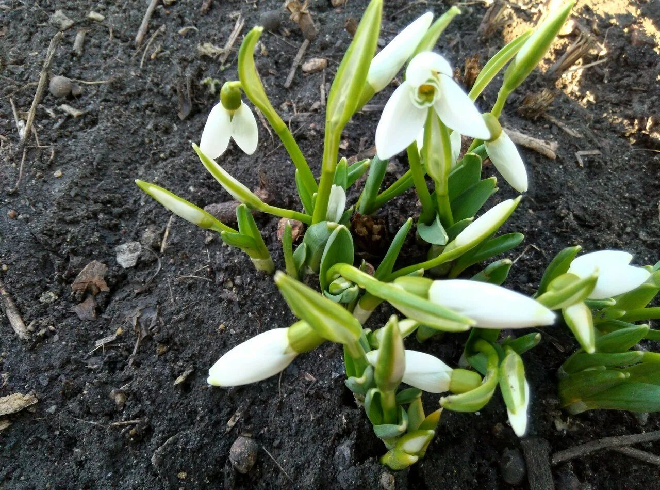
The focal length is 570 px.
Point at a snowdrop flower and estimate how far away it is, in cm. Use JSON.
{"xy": [490, 304], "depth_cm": 9.8}
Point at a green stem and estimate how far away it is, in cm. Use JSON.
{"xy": [327, 175], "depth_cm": 12.4}
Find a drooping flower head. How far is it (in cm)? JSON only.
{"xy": [423, 98], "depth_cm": 10.9}
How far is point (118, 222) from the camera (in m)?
0.178
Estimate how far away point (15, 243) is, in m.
0.166
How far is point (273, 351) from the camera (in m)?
0.107
